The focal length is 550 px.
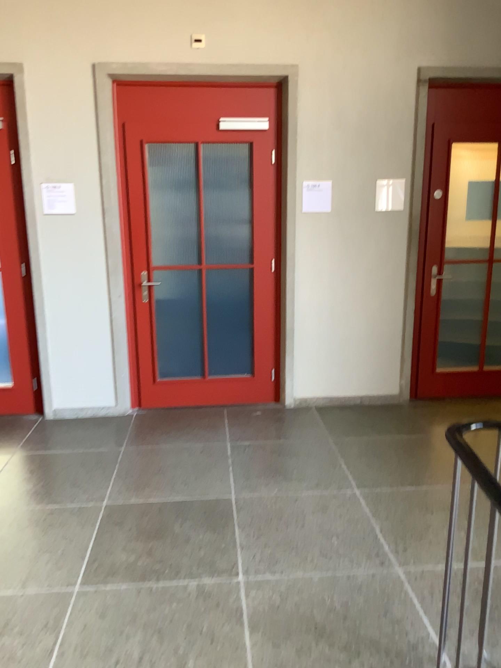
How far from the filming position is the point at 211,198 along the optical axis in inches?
159

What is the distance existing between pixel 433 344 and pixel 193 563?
2.82 meters

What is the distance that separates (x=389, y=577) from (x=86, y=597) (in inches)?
49.7

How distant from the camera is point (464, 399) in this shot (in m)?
4.50

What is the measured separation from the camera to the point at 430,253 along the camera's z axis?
4254 mm

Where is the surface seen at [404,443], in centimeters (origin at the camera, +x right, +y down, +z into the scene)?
(103, 77, 367)

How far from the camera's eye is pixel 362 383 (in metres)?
4.39

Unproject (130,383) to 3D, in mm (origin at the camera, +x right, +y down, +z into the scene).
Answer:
(-910, 435, 4242)

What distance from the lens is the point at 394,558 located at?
2.49 meters

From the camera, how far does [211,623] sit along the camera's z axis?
6.91ft

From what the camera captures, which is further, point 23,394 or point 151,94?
point 23,394

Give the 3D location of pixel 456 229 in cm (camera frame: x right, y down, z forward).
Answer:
(161, -75, 430)

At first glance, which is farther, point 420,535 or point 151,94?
point 151,94

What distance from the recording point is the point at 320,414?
4199 millimetres

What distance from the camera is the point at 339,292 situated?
420 centimetres

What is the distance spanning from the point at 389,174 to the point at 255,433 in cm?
209

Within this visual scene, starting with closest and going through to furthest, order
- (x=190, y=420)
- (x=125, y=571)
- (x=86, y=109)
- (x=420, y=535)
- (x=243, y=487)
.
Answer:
(x=125, y=571) → (x=420, y=535) → (x=243, y=487) → (x=86, y=109) → (x=190, y=420)

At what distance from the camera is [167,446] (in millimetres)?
3656

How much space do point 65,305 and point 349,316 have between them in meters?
2.12

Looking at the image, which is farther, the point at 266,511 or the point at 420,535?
the point at 266,511

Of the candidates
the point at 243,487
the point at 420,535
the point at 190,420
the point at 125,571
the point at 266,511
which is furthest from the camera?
the point at 190,420

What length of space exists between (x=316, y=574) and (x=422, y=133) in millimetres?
3142

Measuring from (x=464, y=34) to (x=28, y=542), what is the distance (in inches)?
164
